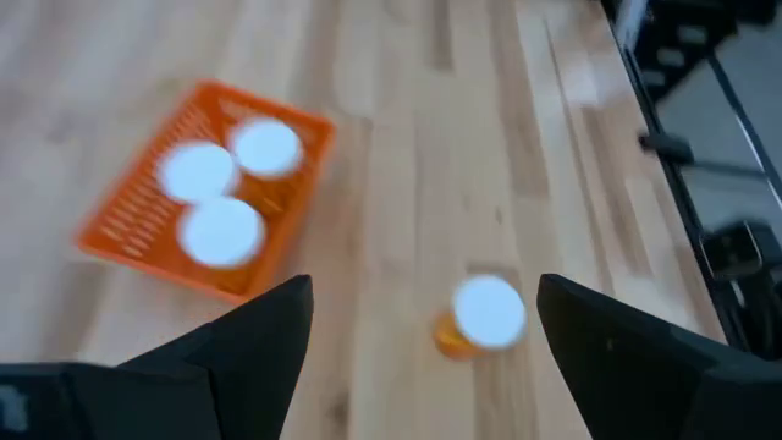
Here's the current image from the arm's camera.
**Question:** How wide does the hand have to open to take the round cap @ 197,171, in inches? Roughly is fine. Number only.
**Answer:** 2

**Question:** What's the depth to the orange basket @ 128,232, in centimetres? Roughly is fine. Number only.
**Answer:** 26

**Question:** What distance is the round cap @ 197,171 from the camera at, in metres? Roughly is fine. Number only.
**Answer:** 0.25

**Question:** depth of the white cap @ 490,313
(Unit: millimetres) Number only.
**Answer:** 242

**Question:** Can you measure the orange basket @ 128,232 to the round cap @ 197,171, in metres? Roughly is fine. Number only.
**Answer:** 0.07

